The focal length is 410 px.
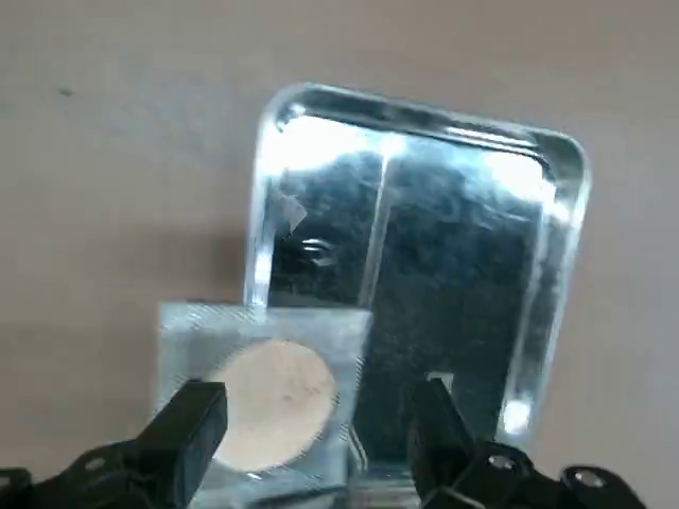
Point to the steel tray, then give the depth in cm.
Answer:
(558, 243), 27.4 cm

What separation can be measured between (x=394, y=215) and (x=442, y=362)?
109mm

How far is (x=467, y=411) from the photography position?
0.30m

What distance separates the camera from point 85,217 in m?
0.23

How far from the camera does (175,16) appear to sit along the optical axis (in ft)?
0.72

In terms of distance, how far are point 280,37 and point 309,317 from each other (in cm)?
16.2

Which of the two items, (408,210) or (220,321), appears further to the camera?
(408,210)

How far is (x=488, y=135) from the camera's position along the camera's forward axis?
256 millimetres

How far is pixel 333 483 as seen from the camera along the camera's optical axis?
0.28 m

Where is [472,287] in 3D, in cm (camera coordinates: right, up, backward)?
(8.8, -2.0, -27.9)

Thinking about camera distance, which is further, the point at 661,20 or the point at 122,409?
the point at 661,20

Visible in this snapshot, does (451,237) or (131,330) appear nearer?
(131,330)

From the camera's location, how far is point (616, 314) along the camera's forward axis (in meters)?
0.30

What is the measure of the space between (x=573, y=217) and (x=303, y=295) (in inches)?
7.11

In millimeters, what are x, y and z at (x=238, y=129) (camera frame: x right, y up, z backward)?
(-60, 74, -234)

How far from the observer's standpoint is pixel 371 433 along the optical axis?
283 millimetres

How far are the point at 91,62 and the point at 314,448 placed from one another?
0.854 feet

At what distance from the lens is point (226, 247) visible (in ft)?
0.80
